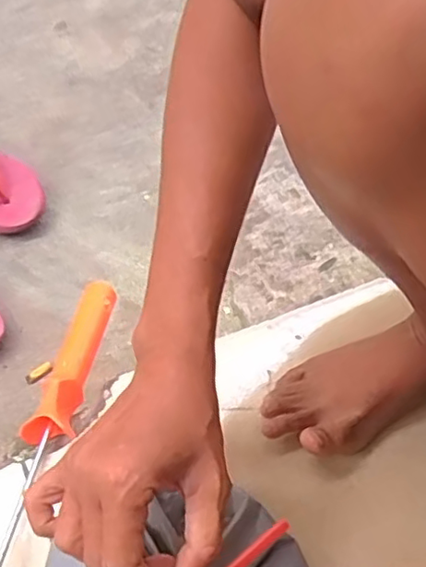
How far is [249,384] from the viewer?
53.2cm

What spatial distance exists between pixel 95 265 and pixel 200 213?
386 mm

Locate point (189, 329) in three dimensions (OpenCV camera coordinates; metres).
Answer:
(-0.013, 0.026, 0.334)

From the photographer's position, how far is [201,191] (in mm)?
348

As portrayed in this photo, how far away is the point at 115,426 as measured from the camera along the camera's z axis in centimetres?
30.4

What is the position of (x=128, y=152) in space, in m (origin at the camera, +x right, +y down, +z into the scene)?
(-0.108, -0.157, 0.807)

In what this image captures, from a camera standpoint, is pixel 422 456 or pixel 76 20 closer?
pixel 422 456

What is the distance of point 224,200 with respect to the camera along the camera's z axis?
35.5 centimetres

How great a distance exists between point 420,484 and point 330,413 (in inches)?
3.76

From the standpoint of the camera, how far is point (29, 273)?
2.254 feet

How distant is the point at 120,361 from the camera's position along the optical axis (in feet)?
2.121

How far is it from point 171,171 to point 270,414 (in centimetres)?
22.1

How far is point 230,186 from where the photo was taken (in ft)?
1.173

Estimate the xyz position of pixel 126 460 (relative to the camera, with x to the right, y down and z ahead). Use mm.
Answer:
(-40, 83, 281)

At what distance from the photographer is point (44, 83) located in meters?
0.854

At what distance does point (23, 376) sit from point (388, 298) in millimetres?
353

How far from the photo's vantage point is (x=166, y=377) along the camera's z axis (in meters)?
0.327

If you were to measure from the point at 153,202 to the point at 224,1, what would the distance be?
413 mm

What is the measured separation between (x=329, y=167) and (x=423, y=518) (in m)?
0.350
